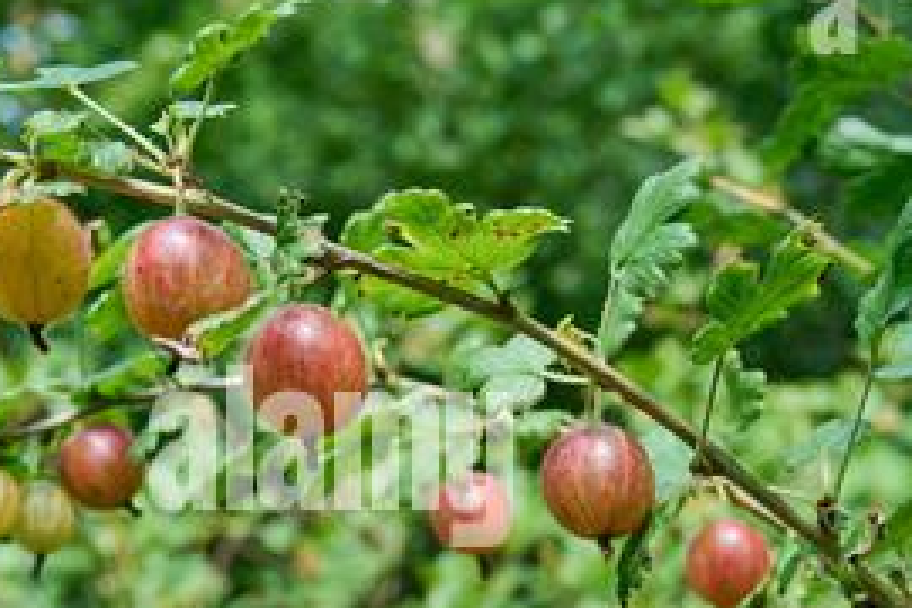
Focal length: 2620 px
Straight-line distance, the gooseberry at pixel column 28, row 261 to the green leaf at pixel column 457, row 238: 6.9 cm.
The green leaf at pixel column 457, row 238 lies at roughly 38.6 cm from the camera.
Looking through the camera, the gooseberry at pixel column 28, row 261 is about 40.8 cm away.
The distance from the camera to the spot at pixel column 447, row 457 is 47.0 cm.
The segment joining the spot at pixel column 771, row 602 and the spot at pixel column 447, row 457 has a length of 6.3 cm.
